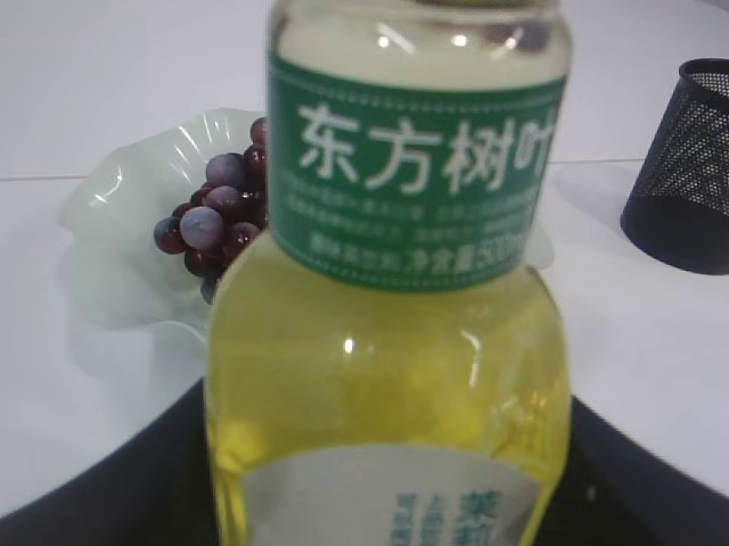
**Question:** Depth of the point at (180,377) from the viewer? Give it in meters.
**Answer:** 0.247 m.

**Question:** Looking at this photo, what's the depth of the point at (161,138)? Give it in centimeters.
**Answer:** 31.4 cm.

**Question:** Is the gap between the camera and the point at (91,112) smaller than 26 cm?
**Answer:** Nope.

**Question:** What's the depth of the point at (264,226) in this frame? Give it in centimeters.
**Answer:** 25.7 cm.

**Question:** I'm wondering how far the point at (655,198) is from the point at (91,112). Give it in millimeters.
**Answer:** 410 mm.

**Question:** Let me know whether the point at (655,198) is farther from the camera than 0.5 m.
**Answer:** Nope.

